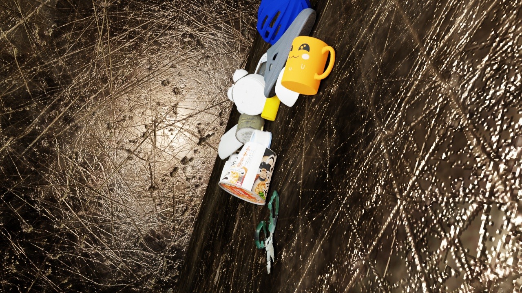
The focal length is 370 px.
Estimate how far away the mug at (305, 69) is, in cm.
75.5
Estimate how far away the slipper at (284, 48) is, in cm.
101.7
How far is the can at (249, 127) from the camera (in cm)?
124.9
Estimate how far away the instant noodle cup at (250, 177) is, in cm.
92.2
